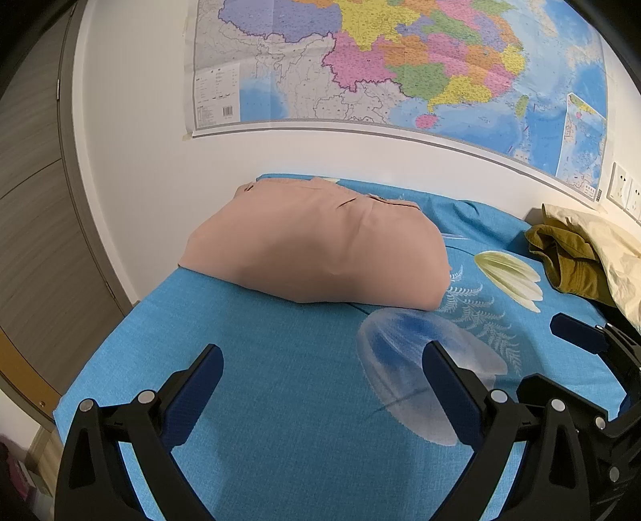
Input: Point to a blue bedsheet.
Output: (281, 401)
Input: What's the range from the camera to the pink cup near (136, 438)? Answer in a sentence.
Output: I don't see the pink cup anywhere in the frame.
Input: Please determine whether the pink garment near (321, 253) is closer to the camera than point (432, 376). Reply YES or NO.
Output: NO
